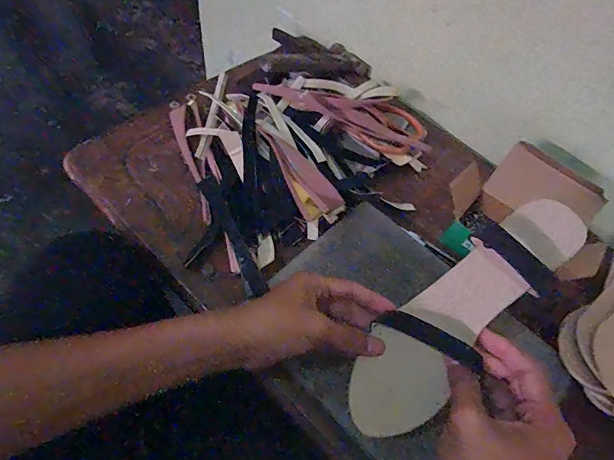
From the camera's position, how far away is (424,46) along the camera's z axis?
56.9 cm

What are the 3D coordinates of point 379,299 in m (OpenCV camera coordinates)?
(0.066, 0.064, 0.355)

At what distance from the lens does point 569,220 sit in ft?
0.942

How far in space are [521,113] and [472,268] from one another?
0.980 ft

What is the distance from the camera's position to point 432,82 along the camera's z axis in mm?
585

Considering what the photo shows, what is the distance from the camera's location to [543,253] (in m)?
0.297

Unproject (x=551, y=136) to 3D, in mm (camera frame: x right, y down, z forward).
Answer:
(310, -118, 493)

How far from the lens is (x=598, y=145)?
1.552ft

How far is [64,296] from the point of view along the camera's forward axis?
342 millimetres

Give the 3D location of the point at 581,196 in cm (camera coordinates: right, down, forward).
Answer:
(30.9, -3.8, 43.8)

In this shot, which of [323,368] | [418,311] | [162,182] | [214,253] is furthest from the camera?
[162,182]

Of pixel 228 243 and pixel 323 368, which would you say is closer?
pixel 323 368

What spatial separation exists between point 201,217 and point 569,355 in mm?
420

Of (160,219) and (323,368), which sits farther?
(160,219)

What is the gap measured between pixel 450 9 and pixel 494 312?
1.382ft

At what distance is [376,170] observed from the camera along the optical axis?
51.7 cm

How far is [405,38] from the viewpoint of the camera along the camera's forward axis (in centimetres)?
58.6

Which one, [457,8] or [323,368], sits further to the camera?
[457,8]

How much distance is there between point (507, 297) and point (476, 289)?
0.023 metres

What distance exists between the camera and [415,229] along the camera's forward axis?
49.5 cm

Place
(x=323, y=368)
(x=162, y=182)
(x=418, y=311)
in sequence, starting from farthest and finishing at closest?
(x=162, y=182) → (x=323, y=368) → (x=418, y=311)

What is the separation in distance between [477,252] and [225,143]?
308mm

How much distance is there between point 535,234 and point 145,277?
14.39 inches
